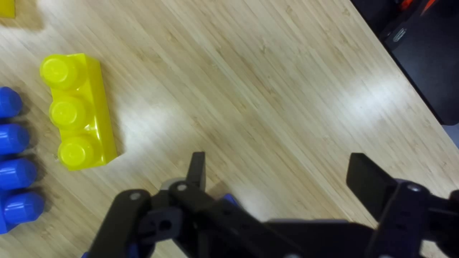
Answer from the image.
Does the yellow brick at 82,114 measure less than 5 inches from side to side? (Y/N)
Y
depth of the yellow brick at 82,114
Approx. 8.3 inches
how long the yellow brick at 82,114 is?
Approx. 3.6 inches
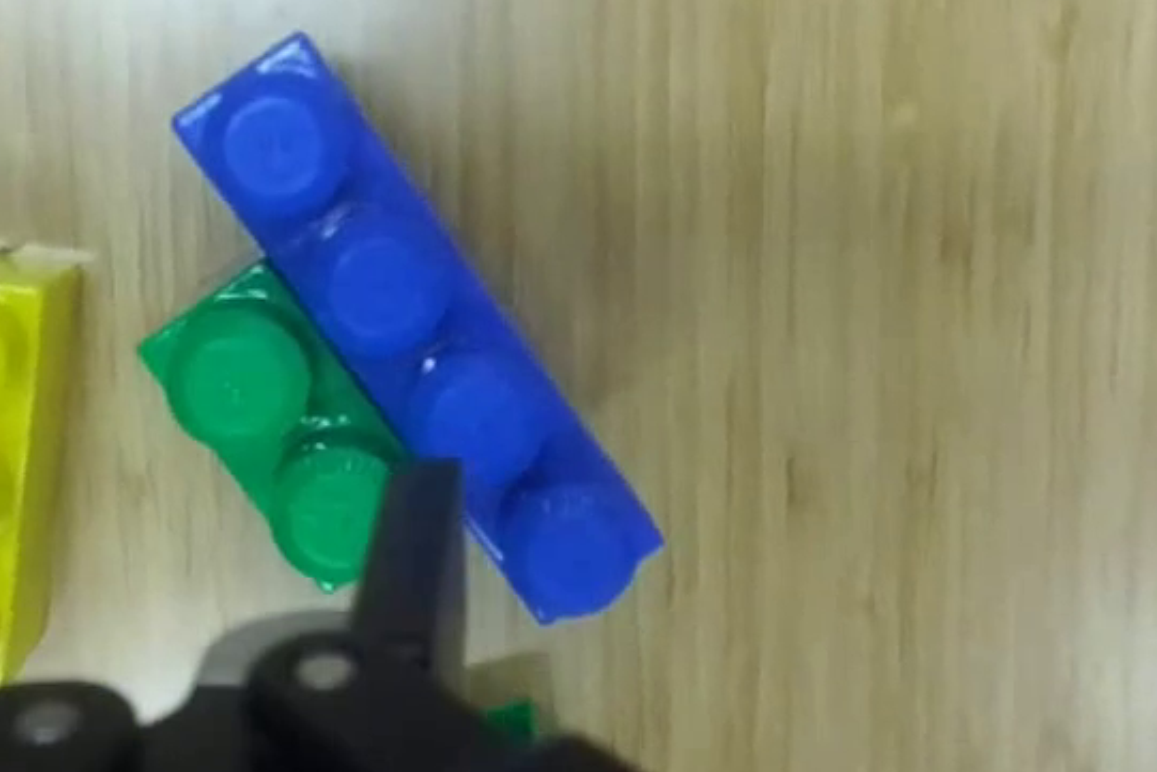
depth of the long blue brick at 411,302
Approx. 11.3 inches
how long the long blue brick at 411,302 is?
Approx. 4.7 inches
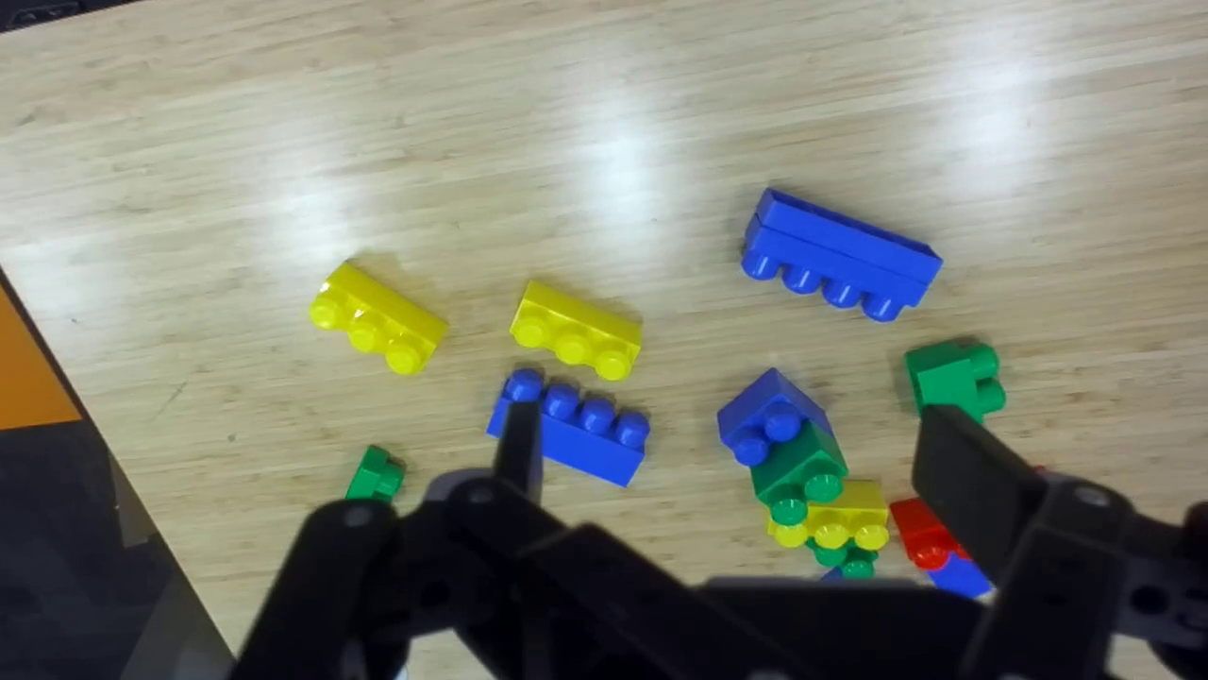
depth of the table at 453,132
Approx. 19.5 inches
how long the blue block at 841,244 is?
Approx. 5.4 inches
